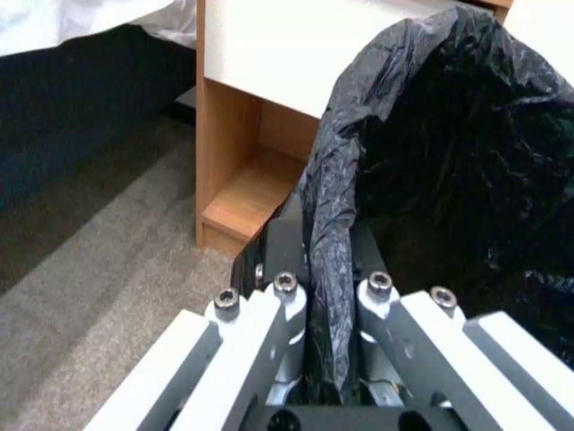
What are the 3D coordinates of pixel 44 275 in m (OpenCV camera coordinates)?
(-0.436, 0.081, 0.522)

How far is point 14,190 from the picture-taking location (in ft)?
1.149

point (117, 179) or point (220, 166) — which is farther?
point (117, 179)

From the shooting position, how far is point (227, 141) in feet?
2.005

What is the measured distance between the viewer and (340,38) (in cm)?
37.6

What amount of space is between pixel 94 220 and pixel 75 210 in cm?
5.4

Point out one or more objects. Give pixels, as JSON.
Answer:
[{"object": "black liner", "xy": [334, 239]}]

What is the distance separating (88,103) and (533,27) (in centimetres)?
57.3

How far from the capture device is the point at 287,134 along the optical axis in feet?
2.614

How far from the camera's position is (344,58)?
0.385m

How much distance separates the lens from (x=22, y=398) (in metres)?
0.398

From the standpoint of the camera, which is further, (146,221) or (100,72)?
(146,221)

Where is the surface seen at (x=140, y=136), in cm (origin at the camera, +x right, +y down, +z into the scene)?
(-43.3, -17.4, 86.6)

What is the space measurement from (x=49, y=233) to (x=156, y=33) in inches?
14.96

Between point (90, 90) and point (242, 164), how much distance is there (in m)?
0.363

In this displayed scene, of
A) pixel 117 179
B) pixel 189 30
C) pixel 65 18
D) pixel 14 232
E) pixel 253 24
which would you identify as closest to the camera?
pixel 65 18

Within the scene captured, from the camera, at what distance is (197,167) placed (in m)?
0.538

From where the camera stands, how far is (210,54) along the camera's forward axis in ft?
1.459
